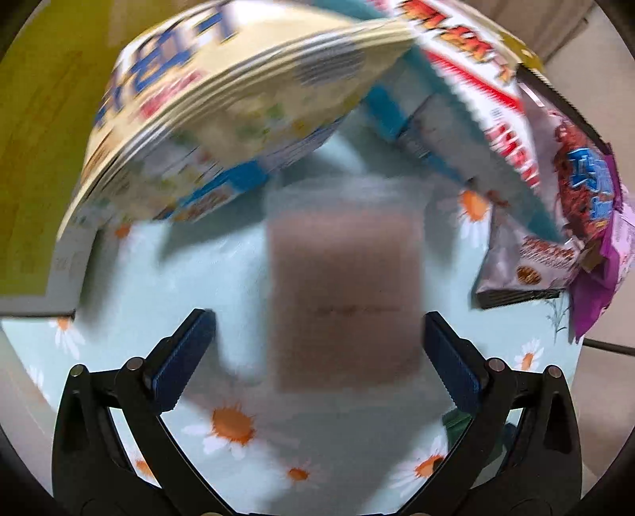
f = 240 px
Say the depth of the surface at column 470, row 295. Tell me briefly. I'd estimate 12.2 cm.
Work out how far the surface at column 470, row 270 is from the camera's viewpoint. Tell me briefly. That's 12.4 cm.
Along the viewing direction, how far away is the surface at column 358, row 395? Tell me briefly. Approximately 11.0 cm.
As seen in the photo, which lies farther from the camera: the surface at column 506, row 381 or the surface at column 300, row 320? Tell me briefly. The surface at column 300, row 320, I'd say.
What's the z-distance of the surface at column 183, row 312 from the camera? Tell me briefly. 10.9 cm, roughly.
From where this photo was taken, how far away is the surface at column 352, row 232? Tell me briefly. The surface at column 352, row 232 sits about 12.2 cm away.
